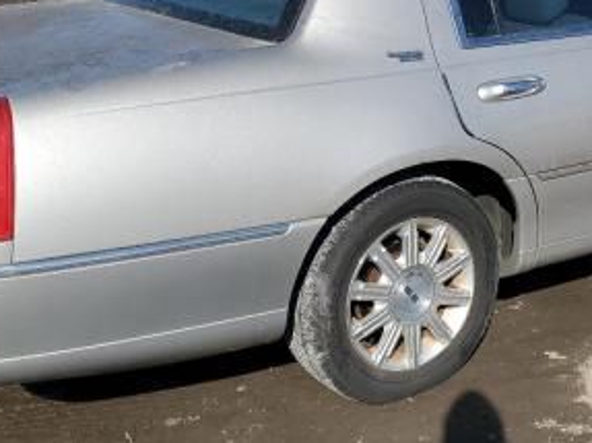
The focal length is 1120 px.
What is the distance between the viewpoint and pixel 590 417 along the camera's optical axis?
11.6 feet

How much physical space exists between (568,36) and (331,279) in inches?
48.6

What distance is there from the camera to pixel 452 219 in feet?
11.9

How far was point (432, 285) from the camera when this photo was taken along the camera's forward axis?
144 inches

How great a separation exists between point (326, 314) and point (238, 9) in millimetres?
1047

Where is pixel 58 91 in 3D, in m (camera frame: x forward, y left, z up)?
(3.06, 0.63, 0.35)

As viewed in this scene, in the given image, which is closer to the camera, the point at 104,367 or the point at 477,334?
the point at 104,367

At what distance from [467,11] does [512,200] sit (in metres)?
0.66

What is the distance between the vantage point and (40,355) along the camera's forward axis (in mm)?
3105

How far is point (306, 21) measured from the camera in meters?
3.42

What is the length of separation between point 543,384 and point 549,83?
1028mm

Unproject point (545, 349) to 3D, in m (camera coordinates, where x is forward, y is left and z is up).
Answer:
(4.05, -0.92, -0.47)

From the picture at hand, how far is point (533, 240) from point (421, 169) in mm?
574

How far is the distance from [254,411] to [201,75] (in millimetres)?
1153

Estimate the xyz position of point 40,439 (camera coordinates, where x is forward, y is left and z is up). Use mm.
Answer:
(3590, 793, -683)

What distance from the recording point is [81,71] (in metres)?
3.20

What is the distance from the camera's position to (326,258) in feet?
11.1

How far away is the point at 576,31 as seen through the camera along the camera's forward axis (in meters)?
3.83

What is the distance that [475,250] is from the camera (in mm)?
3701
